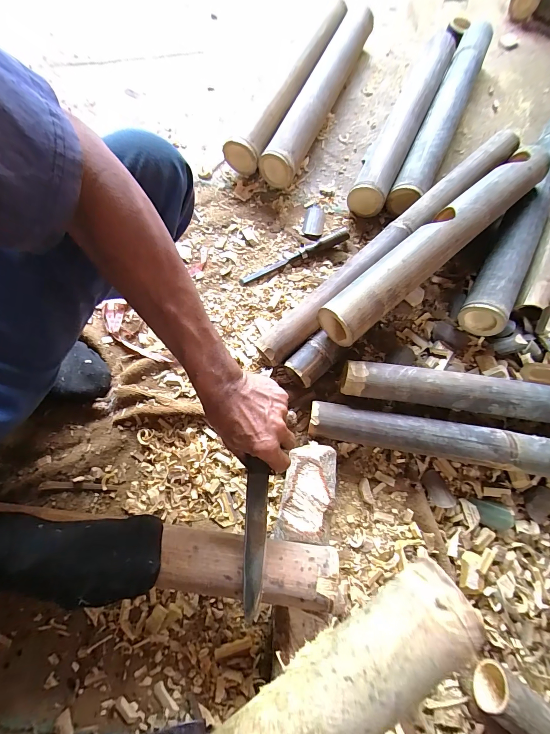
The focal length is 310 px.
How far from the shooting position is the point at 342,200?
687 millimetres

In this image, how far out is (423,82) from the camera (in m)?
0.687

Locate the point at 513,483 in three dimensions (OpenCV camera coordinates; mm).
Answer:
(383, 187, 497)

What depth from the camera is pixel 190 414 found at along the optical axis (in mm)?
527

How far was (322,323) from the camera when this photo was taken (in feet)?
1.651

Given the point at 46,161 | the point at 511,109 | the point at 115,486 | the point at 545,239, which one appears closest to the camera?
the point at 46,161

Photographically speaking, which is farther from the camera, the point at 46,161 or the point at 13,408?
the point at 13,408

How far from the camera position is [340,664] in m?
0.233

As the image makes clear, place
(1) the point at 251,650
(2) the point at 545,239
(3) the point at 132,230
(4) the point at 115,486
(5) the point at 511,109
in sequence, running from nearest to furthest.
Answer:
1. (3) the point at 132,230
2. (1) the point at 251,650
3. (4) the point at 115,486
4. (2) the point at 545,239
5. (5) the point at 511,109

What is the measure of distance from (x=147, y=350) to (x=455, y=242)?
1.826ft

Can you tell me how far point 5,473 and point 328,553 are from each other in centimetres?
52.0

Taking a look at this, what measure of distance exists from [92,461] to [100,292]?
0.972 feet

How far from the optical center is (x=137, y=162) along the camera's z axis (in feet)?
1.071

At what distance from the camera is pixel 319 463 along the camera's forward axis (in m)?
0.459

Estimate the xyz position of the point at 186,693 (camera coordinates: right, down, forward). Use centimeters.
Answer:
(-12.1, 44.3, 42.1)

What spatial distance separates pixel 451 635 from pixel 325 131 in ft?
2.965

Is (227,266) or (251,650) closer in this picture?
(251,650)

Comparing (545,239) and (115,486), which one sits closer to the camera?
(115,486)

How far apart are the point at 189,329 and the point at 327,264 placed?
1.326 ft

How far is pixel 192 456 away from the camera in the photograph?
0.503 metres

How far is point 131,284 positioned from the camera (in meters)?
0.300

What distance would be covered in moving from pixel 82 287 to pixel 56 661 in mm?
511

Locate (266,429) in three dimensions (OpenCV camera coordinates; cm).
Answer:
(-1.0, 7.0, 34.9)
